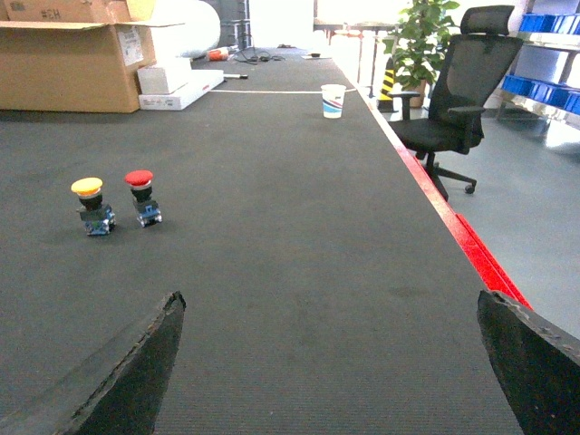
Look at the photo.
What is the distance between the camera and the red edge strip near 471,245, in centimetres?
About 53.0 centimetres
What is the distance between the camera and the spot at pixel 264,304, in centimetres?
About 41.4 centimetres
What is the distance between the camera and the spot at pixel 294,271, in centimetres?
About 46.7 centimetres
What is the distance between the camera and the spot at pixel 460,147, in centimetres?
About 216.0 centimetres
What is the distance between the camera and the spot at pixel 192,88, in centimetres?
About 127.0 centimetres
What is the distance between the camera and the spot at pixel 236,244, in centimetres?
About 51.8 centimetres
